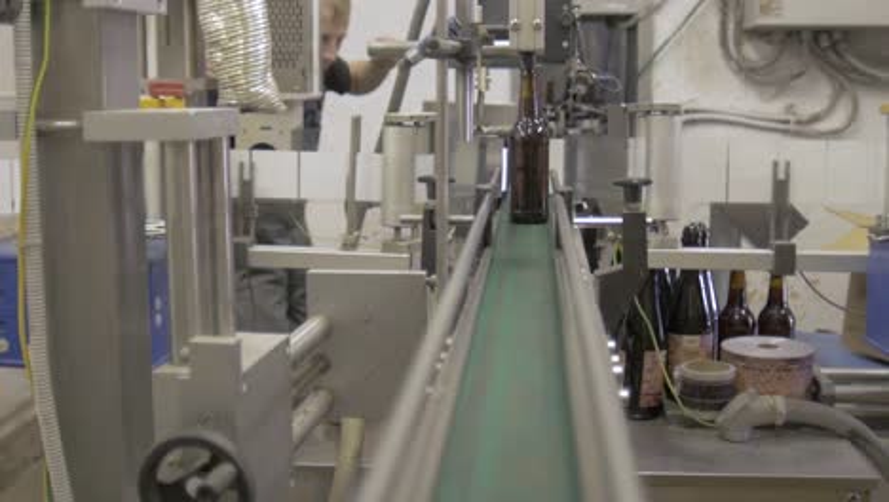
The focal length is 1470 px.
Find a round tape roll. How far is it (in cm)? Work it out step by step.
Location: (772, 366)
Edges: (722, 352), (812, 375)
Size in the image = √((812 - 722)² + (375 - 352)²) = 93 px
True size ≈ 14.7 cm
Distance = focal length × true size / size in the image = 1470 × 14.7 / 93 = 232.4 cm
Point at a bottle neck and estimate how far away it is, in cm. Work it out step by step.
Location: (529, 88)
Edges: (529, 54), (529, 116)
Size in the image = 116 - 54 = 62 px
True size ≈ 9.7 cm
Distance = focal length × true size / size in the image = 1470 × 9.7 / 62 = 230.0 cm
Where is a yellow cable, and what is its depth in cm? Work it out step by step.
Location: (667, 373)
Edges: (633, 299), (705, 426)
Size in the image = √((705 - 633)² + (426 - 299)²) = 146 px
True size ≈ 23.6 cm
Distance = focal length × true size / size in the image = 1470 × 23.6 / 146 = 237.6 cm
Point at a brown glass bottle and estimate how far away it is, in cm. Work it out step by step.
Location: (529, 154)
Edges: (529, 54), (529, 223)
Size in the image = 223 - 54 = 169 px
True size ≈ 26.2 cm
Distance = focal length × true size / size in the image = 1470 × 26.2 / 169 = 227.9 cm
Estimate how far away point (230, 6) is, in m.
1.48
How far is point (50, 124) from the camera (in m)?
1.48
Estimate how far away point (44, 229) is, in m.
1.51
